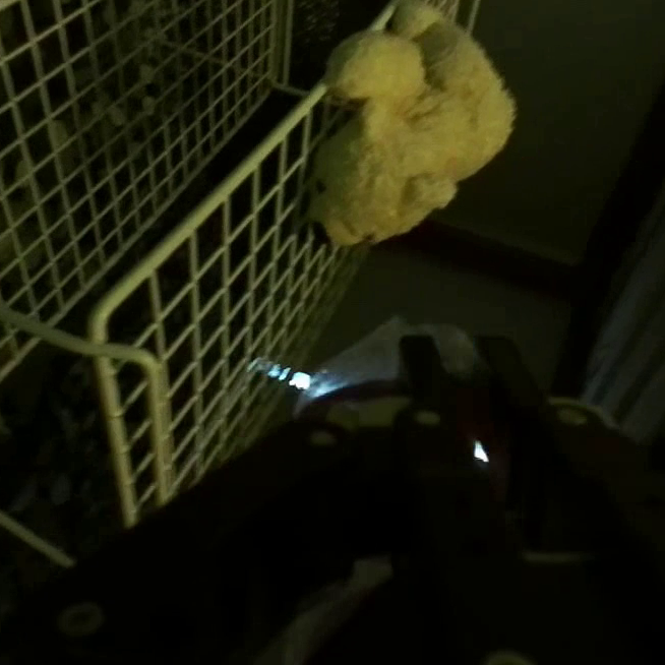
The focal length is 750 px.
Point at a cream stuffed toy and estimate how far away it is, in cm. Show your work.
Position in the image: (413, 131)
Endpoints: (327, 64), (456, 193)
Apparent span = √((456 - 327)² + (193 - 64)²) = 182 px
Real span ≈ 9.5 cm
Depth = focal length · real span / apparent span = 750 · 9.5 / 182 = 39.1 cm
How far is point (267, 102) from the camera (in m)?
0.827
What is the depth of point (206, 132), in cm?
72.6
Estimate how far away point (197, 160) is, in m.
0.722
